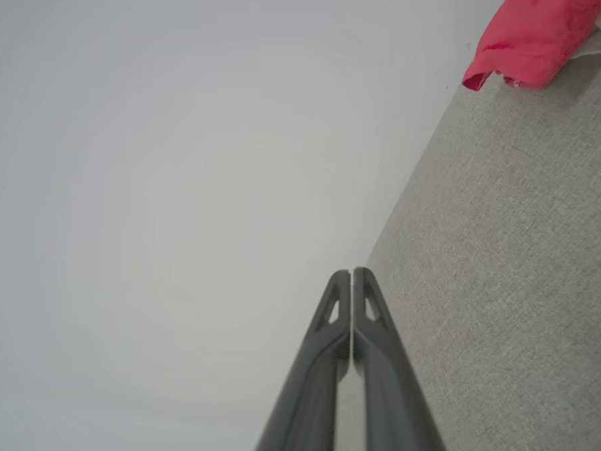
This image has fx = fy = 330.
1. Is the garment at (541, 27) out past 5 inches from the camera?
Yes.
2. What depth does the camera see the surface at (257, 366) at?
The camera is 34.2 inches from the surface at (257, 366).
3. From where the camera sits, does the surface at (559, 387) lie nearer than the surface at (98, 394)?
Yes.
4. Which one is deeper in the image, the surface at (444, 255) or the surface at (214, 274)?
The surface at (214, 274).
5. distance camera the surface at (543, 413)
Maybe 5.8 inches.
6. What's the range from the camera to the surface at (99, 1)?
Looks like 18.7 inches.
